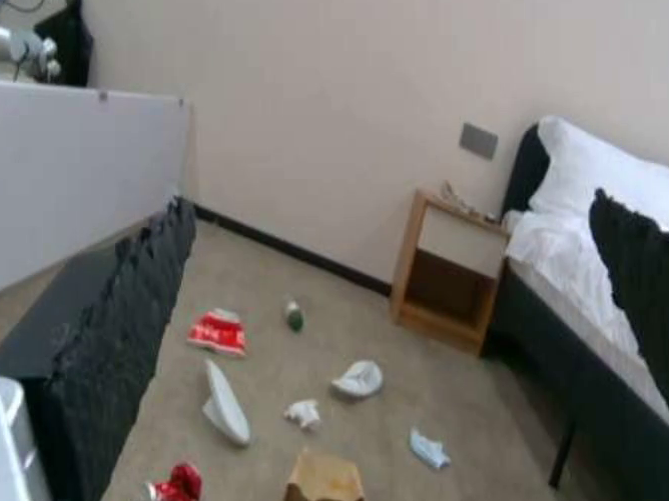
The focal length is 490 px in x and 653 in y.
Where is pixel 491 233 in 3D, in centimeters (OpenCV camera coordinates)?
(66.6, -5.6, 203.3)

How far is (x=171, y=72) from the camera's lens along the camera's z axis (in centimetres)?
230.3

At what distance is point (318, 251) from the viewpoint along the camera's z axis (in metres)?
2.396

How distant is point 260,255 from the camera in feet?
7.362

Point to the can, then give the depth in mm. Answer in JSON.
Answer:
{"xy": [164, 493], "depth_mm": 861}

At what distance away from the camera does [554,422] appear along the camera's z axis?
1.798 m

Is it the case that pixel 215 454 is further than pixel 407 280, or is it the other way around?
pixel 407 280

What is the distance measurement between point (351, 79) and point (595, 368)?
56.20 inches

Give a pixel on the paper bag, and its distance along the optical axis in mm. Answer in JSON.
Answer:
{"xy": [323, 491], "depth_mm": 963}

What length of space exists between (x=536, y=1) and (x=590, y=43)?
0.297 m

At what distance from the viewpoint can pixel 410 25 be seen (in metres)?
2.221

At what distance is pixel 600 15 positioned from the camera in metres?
2.149

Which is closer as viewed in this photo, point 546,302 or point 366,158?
point 546,302

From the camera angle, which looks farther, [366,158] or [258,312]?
[366,158]

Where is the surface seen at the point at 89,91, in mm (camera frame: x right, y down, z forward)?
(-714, -351, 1434)

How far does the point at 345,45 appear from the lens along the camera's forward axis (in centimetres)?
225.0

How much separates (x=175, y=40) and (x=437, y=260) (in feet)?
4.702

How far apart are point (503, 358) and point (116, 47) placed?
210.4 cm

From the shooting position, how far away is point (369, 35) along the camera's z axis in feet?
7.341

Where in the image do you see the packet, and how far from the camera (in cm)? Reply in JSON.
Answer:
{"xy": [219, 332], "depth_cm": 142.1}
